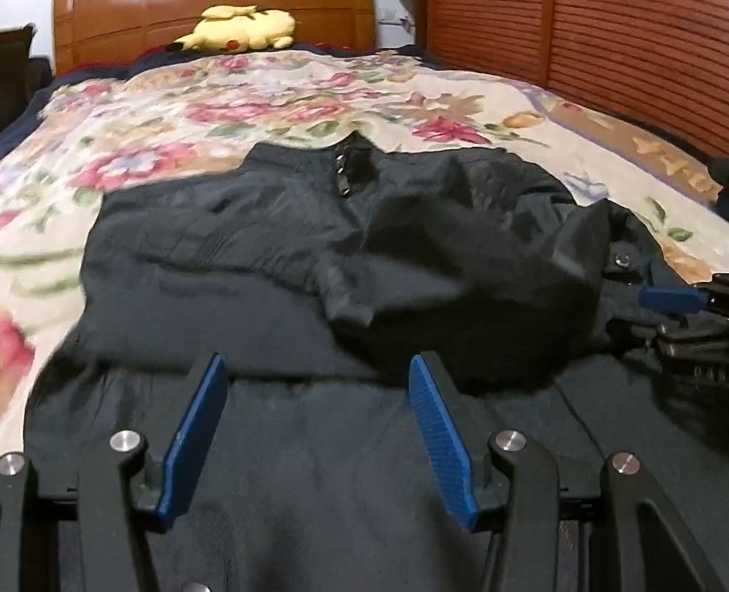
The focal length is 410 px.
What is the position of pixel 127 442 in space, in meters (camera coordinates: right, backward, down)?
(-0.046, -0.069, 0.031)

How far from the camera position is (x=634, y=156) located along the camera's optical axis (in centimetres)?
55.2

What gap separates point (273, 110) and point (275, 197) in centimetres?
51.3

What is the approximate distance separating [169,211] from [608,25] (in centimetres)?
103.0

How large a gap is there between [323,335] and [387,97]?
2.647 feet

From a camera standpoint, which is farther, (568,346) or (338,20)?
(338,20)

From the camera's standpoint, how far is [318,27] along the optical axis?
150.7 centimetres

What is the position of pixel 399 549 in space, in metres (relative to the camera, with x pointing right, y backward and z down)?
(0.017, -0.145, 0.104)

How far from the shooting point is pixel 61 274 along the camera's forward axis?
1.024 ft

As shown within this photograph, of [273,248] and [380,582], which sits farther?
[273,248]

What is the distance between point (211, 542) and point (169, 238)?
234 millimetres

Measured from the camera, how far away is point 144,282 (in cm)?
27.2

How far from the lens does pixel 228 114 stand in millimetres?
777

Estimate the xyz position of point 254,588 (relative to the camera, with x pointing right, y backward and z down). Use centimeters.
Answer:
(-3.9, -13.0, 11.8)

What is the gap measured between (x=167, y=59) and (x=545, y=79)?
1.270m

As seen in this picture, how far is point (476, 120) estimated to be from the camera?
72.6 cm

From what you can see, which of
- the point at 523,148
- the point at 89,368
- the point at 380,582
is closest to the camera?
the point at 380,582

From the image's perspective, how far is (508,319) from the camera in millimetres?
200

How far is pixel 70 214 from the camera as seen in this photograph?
15.92 inches

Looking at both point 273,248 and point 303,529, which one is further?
point 273,248

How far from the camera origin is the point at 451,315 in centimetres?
20.1

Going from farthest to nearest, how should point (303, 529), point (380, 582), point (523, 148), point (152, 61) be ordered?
point (152, 61) → point (523, 148) → point (303, 529) → point (380, 582)

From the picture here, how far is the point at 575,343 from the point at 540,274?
67mm
